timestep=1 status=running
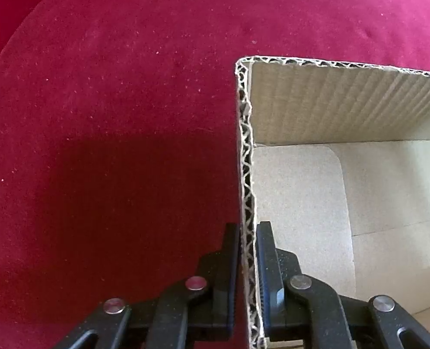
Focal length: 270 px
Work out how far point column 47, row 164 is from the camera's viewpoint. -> It's 15.3 cm away.
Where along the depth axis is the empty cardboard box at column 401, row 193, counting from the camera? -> The camera is 12.7 cm from the empty cardboard box at column 401, row 193.
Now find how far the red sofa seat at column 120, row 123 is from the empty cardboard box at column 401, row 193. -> I'd say 17.6 cm.
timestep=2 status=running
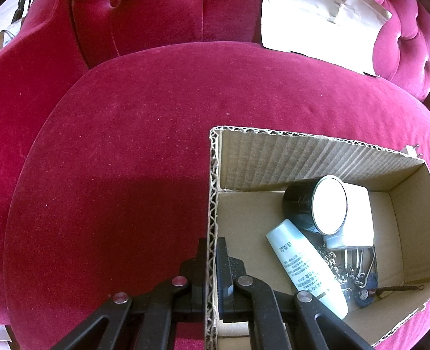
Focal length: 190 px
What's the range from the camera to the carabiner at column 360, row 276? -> Looks like 9.9 cm.
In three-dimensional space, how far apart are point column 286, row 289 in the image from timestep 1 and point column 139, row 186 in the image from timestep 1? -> They're about 9.7 cm apart.
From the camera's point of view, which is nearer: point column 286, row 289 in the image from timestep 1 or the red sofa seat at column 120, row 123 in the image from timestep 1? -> Going with point column 286, row 289 in the image from timestep 1.
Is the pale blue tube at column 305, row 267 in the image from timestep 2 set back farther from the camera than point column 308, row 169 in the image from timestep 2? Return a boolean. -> False
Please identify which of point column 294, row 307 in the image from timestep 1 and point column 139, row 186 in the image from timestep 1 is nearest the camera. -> It looks like point column 294, row 307 in the image from timestep 1 is nearer.
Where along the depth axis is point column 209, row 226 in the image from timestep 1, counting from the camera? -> 13.1 cm, roughly.
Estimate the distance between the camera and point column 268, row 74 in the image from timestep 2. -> Looks like 22.9 cm.
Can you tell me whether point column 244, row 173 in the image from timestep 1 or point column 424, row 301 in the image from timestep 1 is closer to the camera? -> Point column 244, row 173 in the image from timestep 1 sits closer.
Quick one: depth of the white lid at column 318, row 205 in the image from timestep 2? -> Roughly 9.5 cm.
